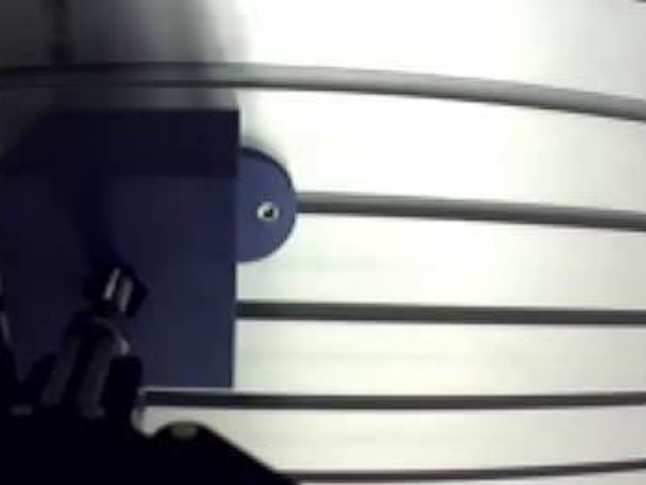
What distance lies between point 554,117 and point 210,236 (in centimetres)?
15.1

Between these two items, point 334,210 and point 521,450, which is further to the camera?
point 521,450

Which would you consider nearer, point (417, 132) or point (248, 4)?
point (248, 4)

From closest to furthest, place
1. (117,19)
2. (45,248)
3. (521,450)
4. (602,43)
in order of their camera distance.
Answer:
(45,248)
(117,19)
(602,43)
(521,450)

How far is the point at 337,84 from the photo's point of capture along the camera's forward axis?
10.34 inches

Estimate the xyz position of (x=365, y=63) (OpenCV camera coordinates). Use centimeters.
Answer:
(1.6, -6.5, 25.5)

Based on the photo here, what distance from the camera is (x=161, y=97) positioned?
0.829ft

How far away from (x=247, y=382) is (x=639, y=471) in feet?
0.794

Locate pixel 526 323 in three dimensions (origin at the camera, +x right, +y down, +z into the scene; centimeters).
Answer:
(9.5, 3.6, 31.8)

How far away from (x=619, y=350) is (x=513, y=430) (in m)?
0.068

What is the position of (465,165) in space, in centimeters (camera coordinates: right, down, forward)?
(5.7, -3.1, 27.7)

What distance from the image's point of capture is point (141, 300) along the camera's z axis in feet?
0.686

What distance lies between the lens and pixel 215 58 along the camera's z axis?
0.248 m

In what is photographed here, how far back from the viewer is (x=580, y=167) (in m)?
0.282

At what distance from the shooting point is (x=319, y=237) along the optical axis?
0.286m

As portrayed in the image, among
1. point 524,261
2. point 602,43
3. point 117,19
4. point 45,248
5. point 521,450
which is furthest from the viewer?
point 521,450

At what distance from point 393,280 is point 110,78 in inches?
5.52

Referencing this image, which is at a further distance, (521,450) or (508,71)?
(521,450)

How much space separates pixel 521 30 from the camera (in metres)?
0.254

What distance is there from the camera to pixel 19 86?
0.806ft

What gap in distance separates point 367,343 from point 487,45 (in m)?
0.138

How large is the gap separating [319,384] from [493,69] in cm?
15.8

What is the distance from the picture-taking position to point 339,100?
261mm
